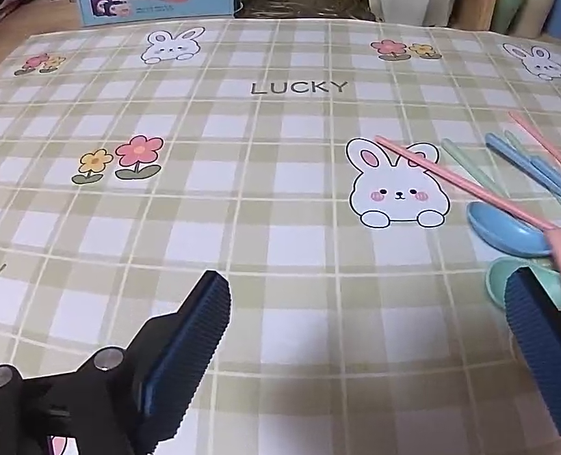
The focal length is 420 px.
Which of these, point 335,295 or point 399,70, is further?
point 399,70

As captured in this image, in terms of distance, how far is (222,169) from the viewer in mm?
313

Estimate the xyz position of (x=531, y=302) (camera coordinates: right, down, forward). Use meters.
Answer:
(0.060, 0.021, 0.089)

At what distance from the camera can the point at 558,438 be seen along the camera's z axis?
16.6 cm

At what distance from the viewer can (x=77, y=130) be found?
35.6 cm

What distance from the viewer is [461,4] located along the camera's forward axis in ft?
1.675

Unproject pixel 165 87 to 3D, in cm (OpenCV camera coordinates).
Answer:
(-12.0, -13.4, 39.5)

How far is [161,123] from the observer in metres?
0.355

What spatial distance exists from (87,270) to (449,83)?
0.373m

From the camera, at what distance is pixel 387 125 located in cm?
34.2

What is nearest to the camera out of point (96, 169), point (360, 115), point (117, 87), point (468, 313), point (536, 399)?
point (536, 399)

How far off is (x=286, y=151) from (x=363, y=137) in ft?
0.211

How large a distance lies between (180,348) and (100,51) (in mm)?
492

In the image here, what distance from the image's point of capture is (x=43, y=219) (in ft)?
0.936

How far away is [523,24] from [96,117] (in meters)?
0.609

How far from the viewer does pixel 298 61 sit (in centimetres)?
42.3

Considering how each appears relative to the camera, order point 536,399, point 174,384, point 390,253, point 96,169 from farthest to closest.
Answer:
point 96,169 → point 390,253 → point 536,399 → point 174,384

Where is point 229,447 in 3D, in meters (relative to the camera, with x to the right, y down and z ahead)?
(-0.029, 0.108, 0.186)

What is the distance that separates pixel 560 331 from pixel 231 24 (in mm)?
519

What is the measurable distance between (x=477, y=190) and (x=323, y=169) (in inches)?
4.55

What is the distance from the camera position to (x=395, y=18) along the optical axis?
517 millimetres

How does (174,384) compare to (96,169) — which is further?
(96,169)

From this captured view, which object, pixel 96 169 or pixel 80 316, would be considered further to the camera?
pixel 96 169
